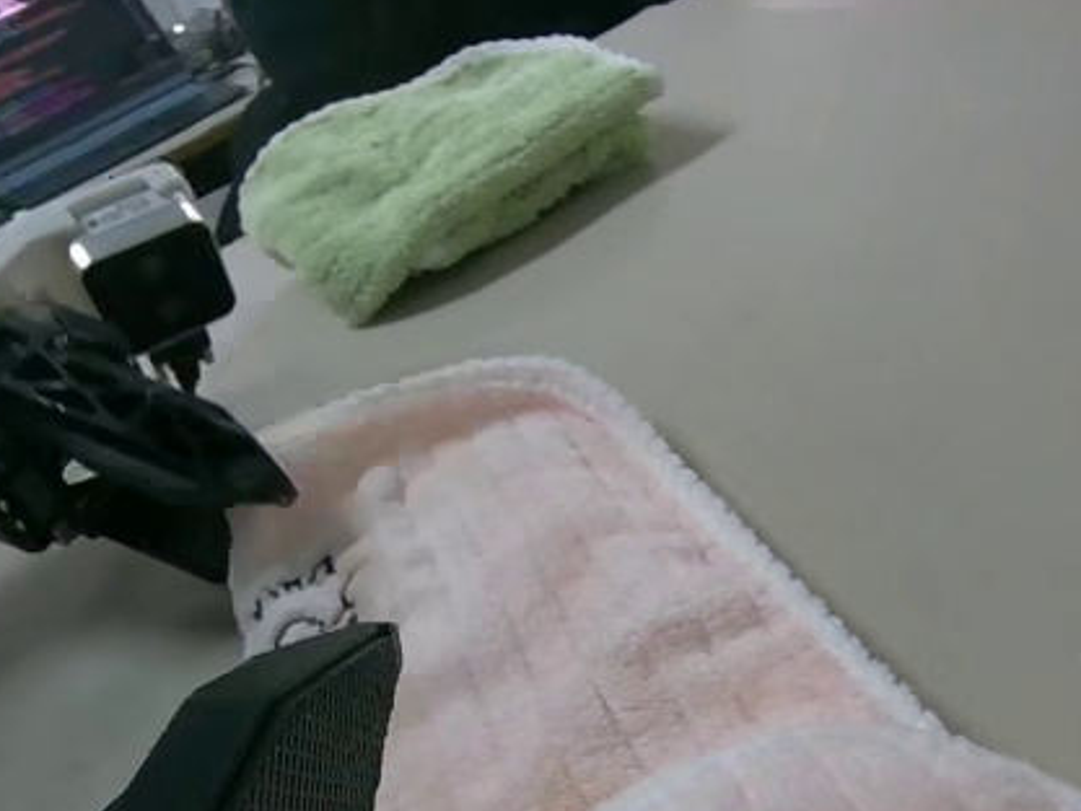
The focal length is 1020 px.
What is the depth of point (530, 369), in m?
0.301
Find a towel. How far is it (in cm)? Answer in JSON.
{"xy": [397, 180], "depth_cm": 45.3}
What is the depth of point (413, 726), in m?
0.215
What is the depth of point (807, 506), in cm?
23.7
